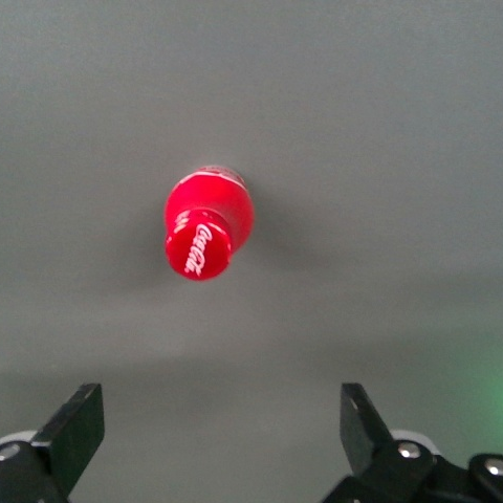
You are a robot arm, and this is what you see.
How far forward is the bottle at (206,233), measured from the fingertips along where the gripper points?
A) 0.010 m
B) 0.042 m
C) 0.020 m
B)
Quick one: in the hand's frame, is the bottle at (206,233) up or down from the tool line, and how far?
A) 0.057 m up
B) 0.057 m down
A)
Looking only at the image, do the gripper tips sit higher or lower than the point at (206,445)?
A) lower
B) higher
B)
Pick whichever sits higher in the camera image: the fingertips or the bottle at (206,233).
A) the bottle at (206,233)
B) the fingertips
A)
